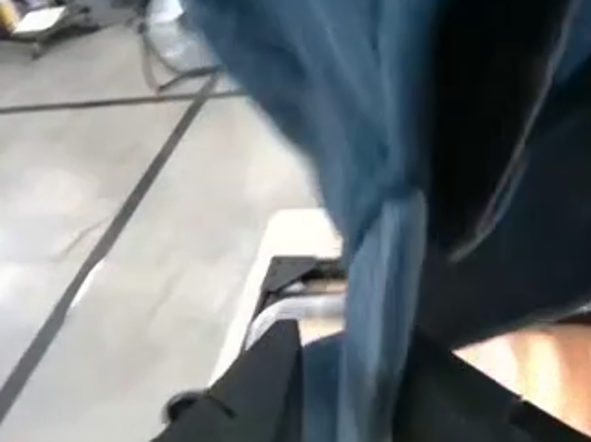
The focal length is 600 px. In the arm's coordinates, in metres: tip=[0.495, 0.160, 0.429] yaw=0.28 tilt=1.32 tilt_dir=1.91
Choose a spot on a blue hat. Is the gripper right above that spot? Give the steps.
Blue hat: at (367, 332)
Going straight down, the gripper lands at: (350, 349)
Gap right in the image ≈ 0.005 m
Gap up in the image ≈ -0.012 m (measured parallel to the ground, though from here the point appears above the landing spot)
Image right, in the arm's axes = (cos(yaw), sin(yaw)) = (cos(0.28), sin(0.28)) = (0.961, 0.276)
Image up, in the arm's axes = (-sin(yaw), cos(yaw)) = (-0.276, 0.961)
Move = gap right * image right + gap up * image up = 0.005 * (0.961, 0.276) + (-0.012) * (-0.276, 0.961) = (0.008, -0.010) m
Target = tip + move = (0.495, 0.160) + (0.008, -0.010) = (0.503, 0.150) m
Length of the move = sqrt(0.008^2 + (-0.010)^2) = 0.013 m
Lined up (within 0.02 m)? 0.013 < 0.02, so yes
